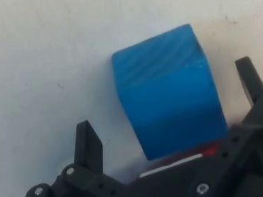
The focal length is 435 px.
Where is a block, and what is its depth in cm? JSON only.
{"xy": [170, 88], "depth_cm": 22.5}
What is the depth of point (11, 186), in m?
0.329
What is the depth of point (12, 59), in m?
0.268
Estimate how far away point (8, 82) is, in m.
0.277
